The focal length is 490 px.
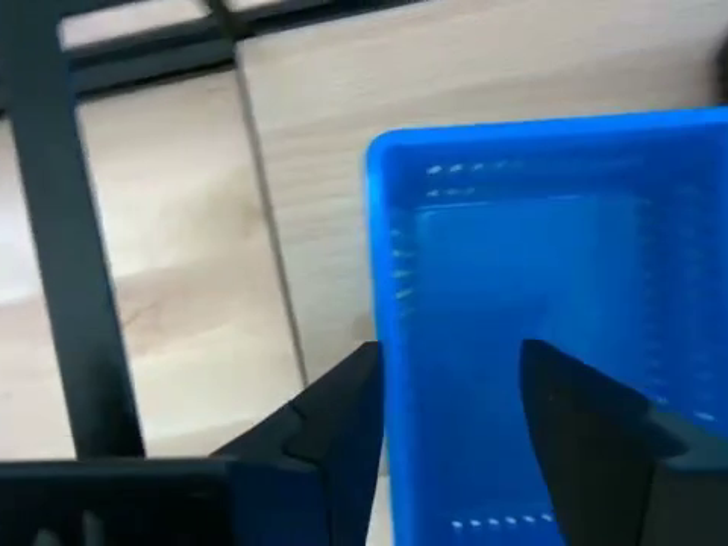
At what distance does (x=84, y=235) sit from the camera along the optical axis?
0.274ft

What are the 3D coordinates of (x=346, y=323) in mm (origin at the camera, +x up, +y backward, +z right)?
(-22, -217, -7)

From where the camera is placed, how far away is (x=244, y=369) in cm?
26.4

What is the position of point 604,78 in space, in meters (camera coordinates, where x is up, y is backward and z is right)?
(0.086, -0.207, 0.105)

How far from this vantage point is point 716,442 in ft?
0.19

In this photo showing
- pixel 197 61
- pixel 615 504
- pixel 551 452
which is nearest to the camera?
pixel 615 504

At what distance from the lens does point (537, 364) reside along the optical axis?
0.09 m

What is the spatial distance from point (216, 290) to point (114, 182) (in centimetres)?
7.9

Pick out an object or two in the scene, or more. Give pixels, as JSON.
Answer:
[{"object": "blue basket", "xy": [569, 260]}]

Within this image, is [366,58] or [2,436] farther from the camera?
[2,436]

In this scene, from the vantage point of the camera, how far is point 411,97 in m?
0.22

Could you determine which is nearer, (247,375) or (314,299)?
(314,299)

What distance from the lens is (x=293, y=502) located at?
1.90 inches

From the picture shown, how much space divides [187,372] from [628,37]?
26.9 cm

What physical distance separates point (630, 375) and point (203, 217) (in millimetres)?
218

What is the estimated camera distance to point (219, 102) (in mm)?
267

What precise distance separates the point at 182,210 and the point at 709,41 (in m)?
0.27

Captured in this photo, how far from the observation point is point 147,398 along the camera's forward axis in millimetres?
269
